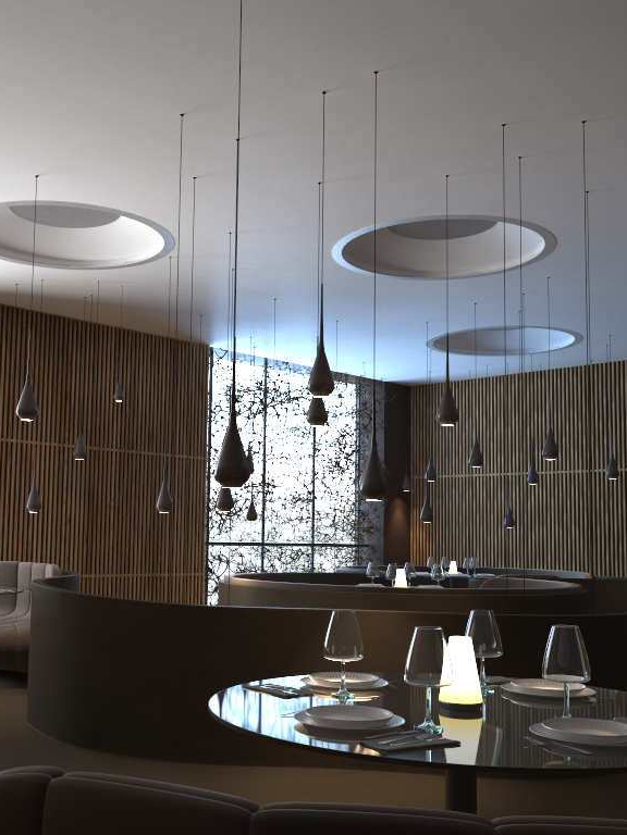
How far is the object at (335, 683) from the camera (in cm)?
362.9
